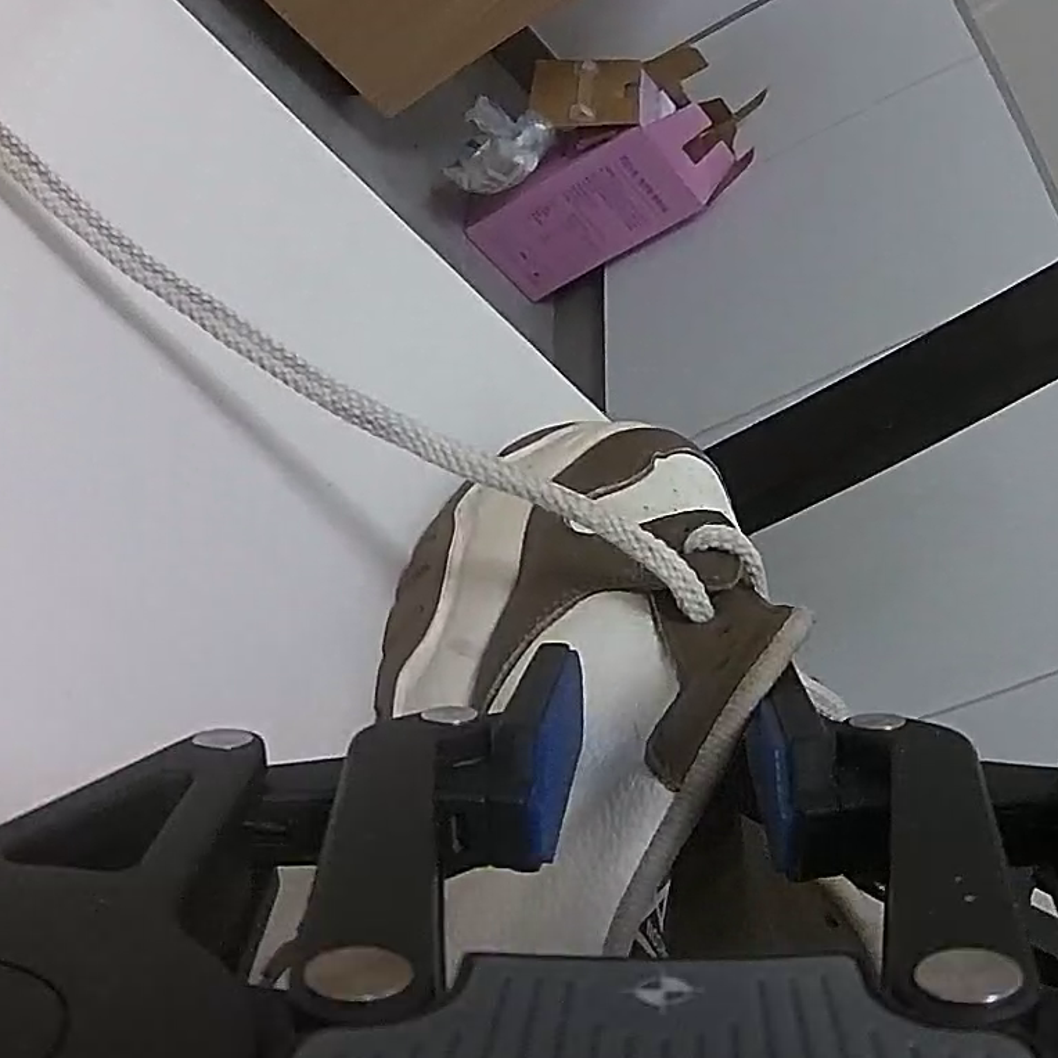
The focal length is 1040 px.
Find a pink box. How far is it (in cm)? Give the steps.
Location: (593, 204)
Edge pixels: (490, 259), (731, 128)
Span in the image = √((731 - 490)² + (259 - 128)²) = 274 px
Real span ≈ 31.9 cm
Distance from the camera = focal length × real span / span in the image = 1040 × 31.9 / 274 = 121.1 cm
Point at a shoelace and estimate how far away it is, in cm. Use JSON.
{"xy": [0, 154], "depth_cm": 18.2}
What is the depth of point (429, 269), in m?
0.322
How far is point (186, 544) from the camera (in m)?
0.193
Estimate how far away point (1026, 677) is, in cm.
67.4
